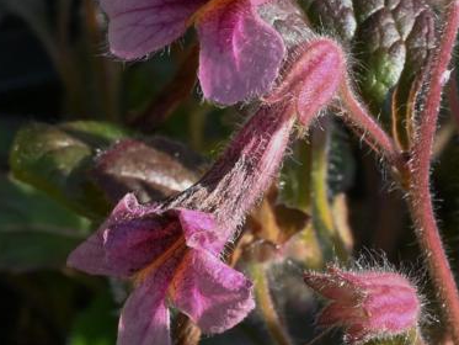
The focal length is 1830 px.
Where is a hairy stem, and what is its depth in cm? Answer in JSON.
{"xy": [426, 197], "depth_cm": 24.8}
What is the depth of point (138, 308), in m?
0.229
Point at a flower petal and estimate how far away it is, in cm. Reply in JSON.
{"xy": [150, 5], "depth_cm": 23.0}
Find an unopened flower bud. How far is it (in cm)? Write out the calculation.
Location: (366, 302)
Edges: (305, 282), (419, 314)
Size in pixels = √((419 - 305)² + (314 - 282)²) = 118 px
Real size ≈ 1.5 cm
Depth = focal length × real size / size in pixels = 1830 × 1.5 / 118 = 23.3 cm
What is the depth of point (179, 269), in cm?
22.8
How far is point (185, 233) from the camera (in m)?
0.224
